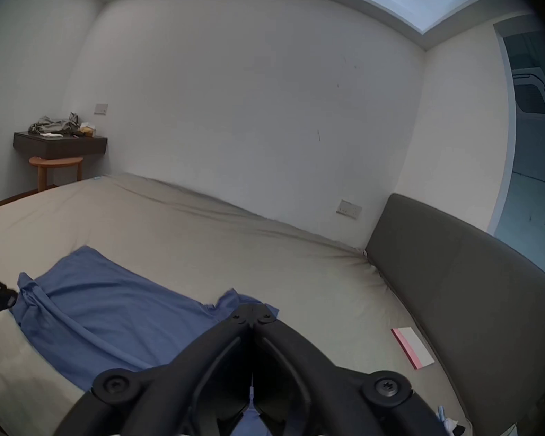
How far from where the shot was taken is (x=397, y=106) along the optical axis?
3.688 feet

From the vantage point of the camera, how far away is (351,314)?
2.138ft

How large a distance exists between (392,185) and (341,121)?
60.0 centimetres

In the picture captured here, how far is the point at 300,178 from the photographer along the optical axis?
129.8cm

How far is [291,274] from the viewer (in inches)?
31.00

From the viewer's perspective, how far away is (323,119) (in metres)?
1.18

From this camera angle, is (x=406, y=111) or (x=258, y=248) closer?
(x=258, y=248)

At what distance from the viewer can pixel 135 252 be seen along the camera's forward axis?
54.4cm

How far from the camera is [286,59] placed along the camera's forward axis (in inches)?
41.46

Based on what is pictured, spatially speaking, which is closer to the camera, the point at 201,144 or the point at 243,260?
the point at 243,260

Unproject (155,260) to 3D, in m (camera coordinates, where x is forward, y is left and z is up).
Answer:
(0.555, 0.380, -0.140)

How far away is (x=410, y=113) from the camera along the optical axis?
1.13 meters

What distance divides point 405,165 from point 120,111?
225.3 cm

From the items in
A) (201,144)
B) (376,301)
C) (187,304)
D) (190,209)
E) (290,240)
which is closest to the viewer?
(187,304)

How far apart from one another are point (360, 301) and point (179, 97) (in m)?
1.63

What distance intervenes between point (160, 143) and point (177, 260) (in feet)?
3.45

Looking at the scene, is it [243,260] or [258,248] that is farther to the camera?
[258,248]

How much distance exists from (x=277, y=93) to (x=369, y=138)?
691 millimetres

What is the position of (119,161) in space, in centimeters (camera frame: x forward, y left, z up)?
(124.4, 124.9, 47.7)

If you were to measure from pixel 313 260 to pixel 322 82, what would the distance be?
3.739 ft

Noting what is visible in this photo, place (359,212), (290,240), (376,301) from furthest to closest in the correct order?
(359,212), (290,240), (376,301)

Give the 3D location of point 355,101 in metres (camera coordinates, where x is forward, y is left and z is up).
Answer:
(1.133, -0.589, 0.798)

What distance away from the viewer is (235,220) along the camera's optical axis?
1.12 m
